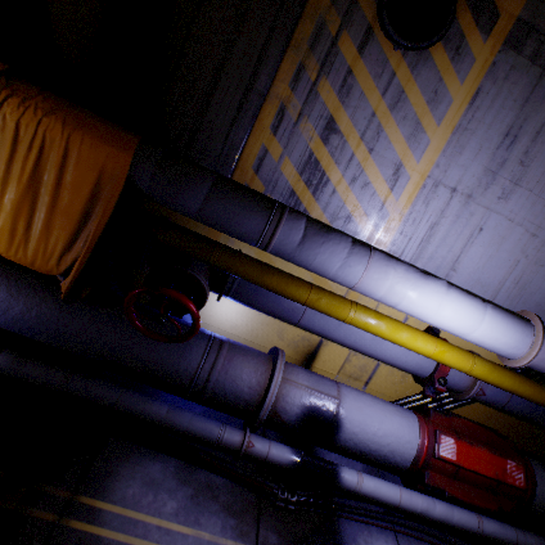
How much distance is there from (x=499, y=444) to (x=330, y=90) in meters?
4.74

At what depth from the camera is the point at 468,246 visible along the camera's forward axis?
502cm

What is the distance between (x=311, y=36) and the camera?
4.27 m

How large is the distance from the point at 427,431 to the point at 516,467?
1212 millimetres

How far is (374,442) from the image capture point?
4526 millimetres

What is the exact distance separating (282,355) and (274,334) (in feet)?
3.17

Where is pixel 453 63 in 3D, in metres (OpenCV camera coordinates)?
(2.00, -2.31, 4.30)

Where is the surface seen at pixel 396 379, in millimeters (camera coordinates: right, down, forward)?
(1759, 1498, 5727)

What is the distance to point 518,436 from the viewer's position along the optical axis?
603 cm

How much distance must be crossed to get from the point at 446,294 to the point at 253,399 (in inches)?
88.1

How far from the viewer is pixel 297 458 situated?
4156 mm

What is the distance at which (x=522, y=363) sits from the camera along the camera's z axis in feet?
13.6

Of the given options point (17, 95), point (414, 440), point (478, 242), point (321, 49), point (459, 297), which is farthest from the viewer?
point (478, 242)

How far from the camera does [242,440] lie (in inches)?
161

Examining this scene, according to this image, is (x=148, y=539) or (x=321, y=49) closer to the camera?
(x=148, y=539)

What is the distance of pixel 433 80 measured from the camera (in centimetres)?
437

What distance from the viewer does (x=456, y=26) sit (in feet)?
13.7

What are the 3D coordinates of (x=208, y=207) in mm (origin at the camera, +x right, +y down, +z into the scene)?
(-556, -588, 3711)

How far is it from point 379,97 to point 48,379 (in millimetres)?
4339

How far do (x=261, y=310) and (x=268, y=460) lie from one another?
151 centimetres

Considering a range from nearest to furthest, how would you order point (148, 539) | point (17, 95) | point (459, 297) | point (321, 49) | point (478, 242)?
point (148, 539) < point (17, 95) < point (459, 297) < point (321, 49) < point (478, 242)

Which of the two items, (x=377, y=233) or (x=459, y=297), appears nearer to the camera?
(x=459, y=297)
